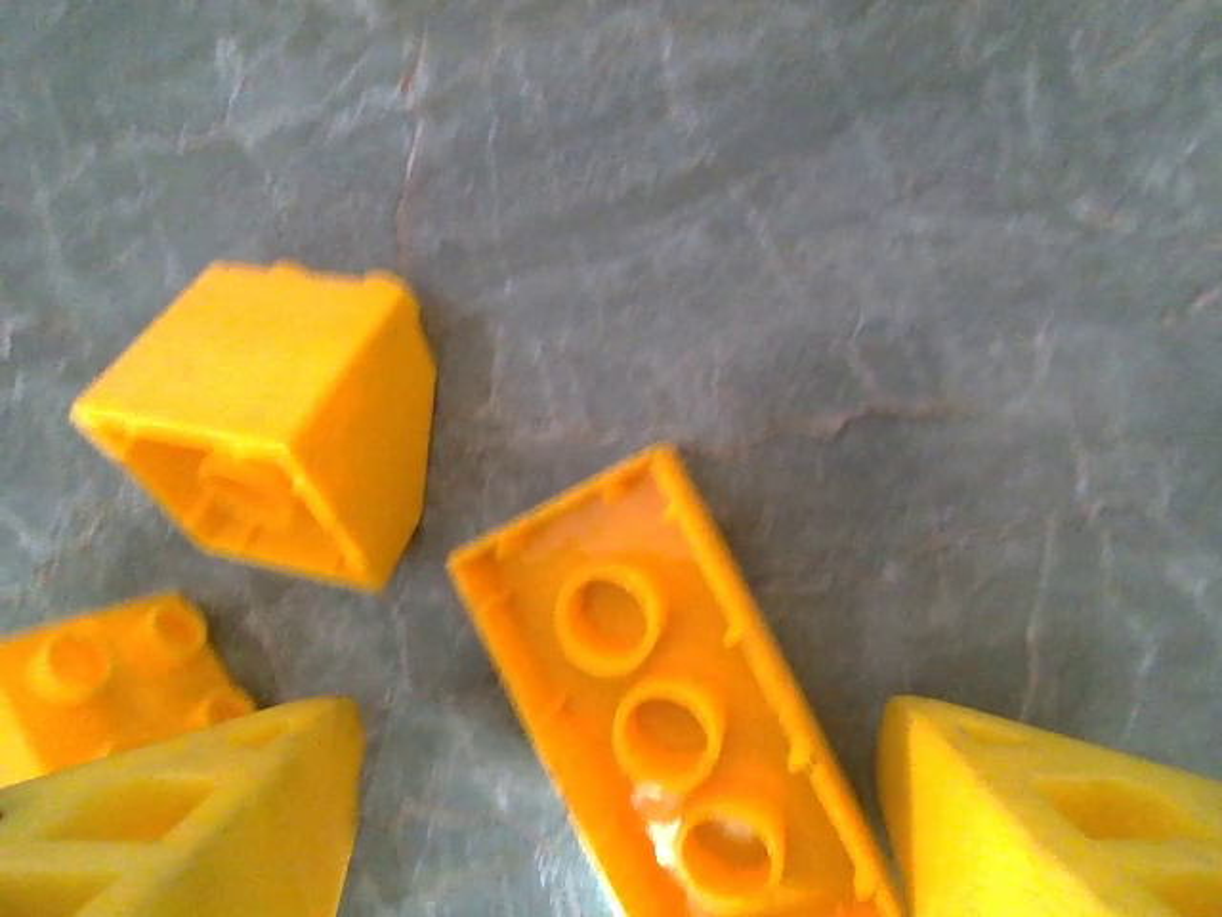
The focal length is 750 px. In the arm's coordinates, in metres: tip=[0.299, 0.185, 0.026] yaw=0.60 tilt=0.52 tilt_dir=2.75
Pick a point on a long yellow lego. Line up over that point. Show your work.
Long yellow lego: at (676, 736)
Going straight down, the gripper lands at: (621, 733)
Offset right in the picture ≈ 0.007 m
Offset up in the picture ≈ 0.001 m
Picture right, in the arm's axes = (cos(yaw), sin(yaw)) = (cos(0.60), sin(0.60)) = (0.825, 0.565)
Picture up, in the arm's axes = (-sin(yaw), cos(yaw)) = (-0.565, 0.825)
Move = offset right × picture right + offset up × picture up = 0.007 × (0.825, 0.565) + 0.001 × (-0.565, 0.825) = (0.005, 0.005) m
Goal = tip + move = (0.299, 0.185) + (0.005, 0.005) = (0.304, 0.190) m
Distance to move = √(0.005² + 0.005²) = 0.007 m
Already lined up (within 0.02 m)? 0.007 < 0.02, so yes
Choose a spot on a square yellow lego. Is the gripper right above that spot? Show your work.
Square yellow lego: at (270, 409)
Going straight down, the gripper lands at: (621, 733)
Offset right in the picture ≈ -0.036 m
Offset up in the picture ≈ 0.041 m
Picture right, in the arm's axes = (cos(yaw), sin(yaw)) = (cos(0.60), sin(0.60)) = (0.825, 0.565)
Picture up, in the arm's axes = (-sin(yaw), cos(yaw)) = (-0.565, 0.825)
Move = offset right × picture right + offset up × picture up = -0.036 × (0.825, 0.565) + 0.041 × (-0.565, 0.825) = (-0.053, 0.013) m
Goal = tip + move = (0.299, 0.185) + (-0.053, 0.013) = (0.246, 0.198) m
Distance to move = √((-0.053)² + 0.013²) = 0.055 m
Lined up (within 0.02 m)? 0.055 ≥ 0.02, so no
